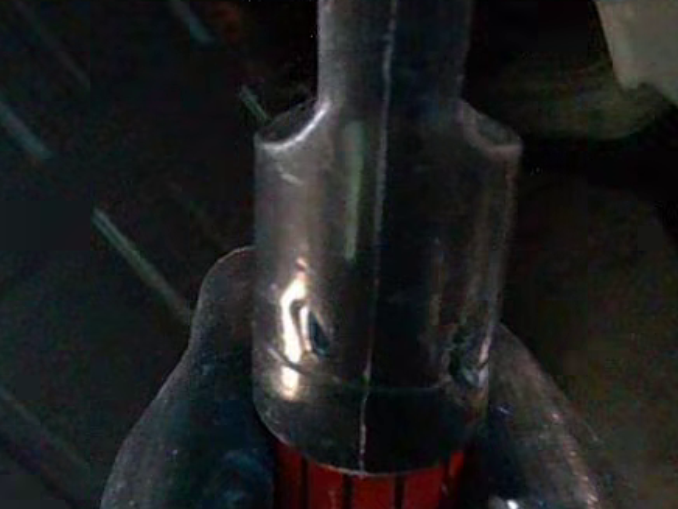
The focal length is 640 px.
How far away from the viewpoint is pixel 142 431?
6.1cm

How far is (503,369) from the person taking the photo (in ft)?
0.227

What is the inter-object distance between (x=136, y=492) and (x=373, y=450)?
0.022 metres

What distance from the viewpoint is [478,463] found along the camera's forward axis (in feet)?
0.203

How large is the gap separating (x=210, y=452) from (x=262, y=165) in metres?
0.027

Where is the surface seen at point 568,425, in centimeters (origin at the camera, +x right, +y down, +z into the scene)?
(2.3, 1.7, 6.5)

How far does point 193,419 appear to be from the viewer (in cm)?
6.0

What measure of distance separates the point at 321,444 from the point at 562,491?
0.073 feet

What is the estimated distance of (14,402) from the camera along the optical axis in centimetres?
63.3

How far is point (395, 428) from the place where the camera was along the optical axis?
57 millimetres

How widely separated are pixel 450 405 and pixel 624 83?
103.3 cm

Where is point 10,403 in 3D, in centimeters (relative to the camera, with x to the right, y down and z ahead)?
(-34.3, 15.6, 62.9)

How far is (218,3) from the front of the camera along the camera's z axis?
0.924 meters

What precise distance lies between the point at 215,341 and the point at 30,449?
0.673 metres

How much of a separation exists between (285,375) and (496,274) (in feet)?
0.070

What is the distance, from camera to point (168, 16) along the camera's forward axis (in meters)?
0.867

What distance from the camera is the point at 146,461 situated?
0.057 meters

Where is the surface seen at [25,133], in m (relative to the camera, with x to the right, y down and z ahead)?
(-0.358, -0.139, 0.700)
